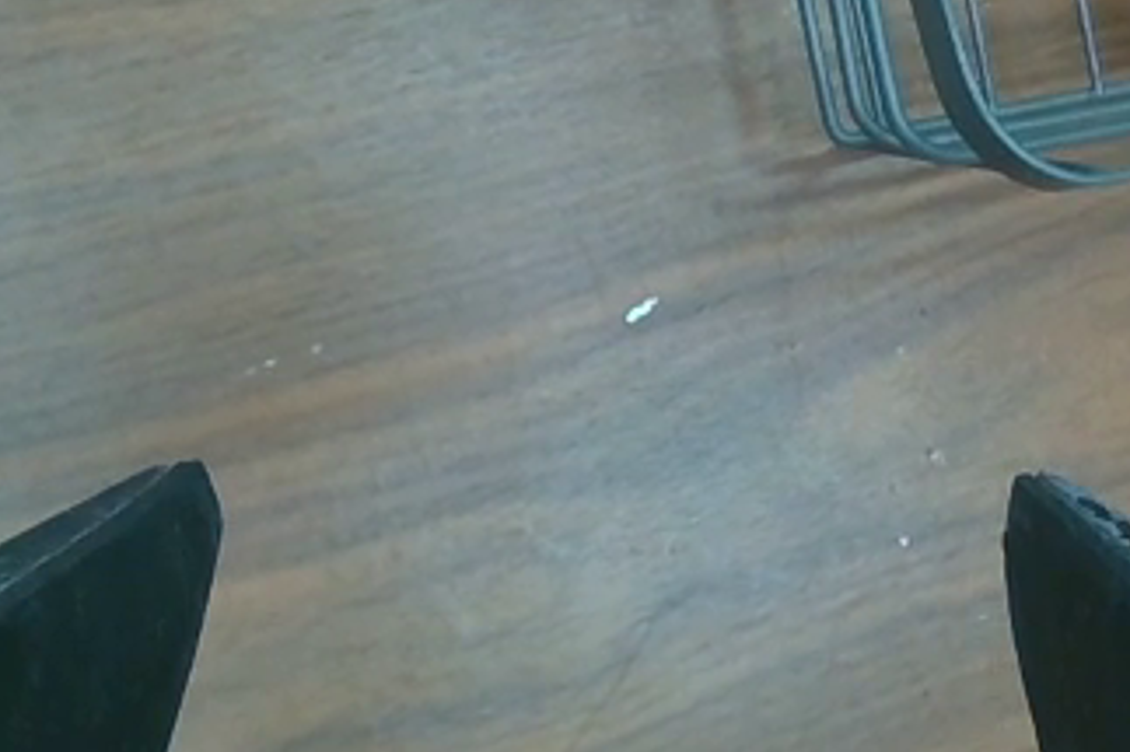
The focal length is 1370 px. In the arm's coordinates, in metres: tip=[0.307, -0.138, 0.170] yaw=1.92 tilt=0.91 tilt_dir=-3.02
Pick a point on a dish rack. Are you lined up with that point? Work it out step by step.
Dish rack: at (1103, 26)
Where the gripper would land if lowered vertically: (426, 405)
Gap right in the picture ≈ 0.173 m
Gap up in the picture ≈ 0.097 m
Picture right, in the arm's axes = (cos(yaw), sin(yaw)) = (cos(1.92), sin(1.92)) = (-0.342, 0.940)
Picture up, in the arm's axes = (-sin(yaw), cos(yaw)) = (-0.940, -0.342)
Move = gap right · picture right + gap up · picture up = 0.173 · (-0.342, 0.940) + 0.097 · (-0.940, -0.342) = (-0.150, 0.129) m
Goal = tip + move = (0.307, -0.138) + (-0.150, 0.129) = (0.157, -0.009) m
Length of the move = √((-0.150)² + 0.129²) = 0.198 m
Lined up (within 0.02 m)? 0.198 ≥ 0.02, so no
